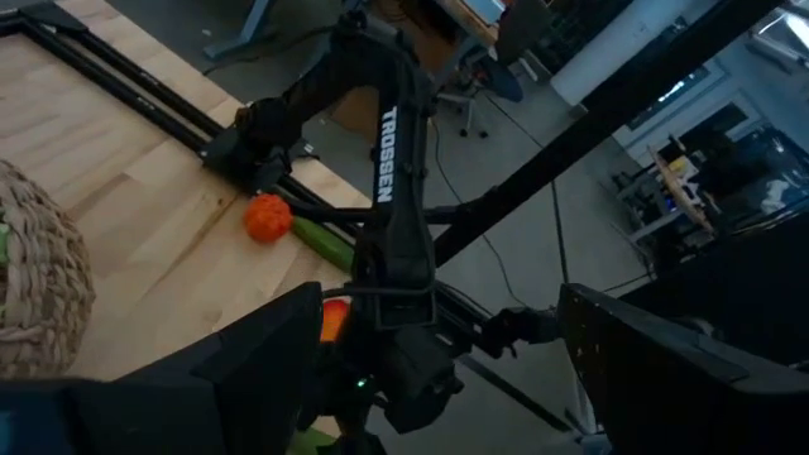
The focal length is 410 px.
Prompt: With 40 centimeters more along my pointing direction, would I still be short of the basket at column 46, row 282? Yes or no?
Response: no

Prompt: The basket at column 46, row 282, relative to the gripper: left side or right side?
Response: left

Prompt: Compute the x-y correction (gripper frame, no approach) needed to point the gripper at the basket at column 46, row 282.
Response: 27.2 centimeters left, 8.0 centimeters down

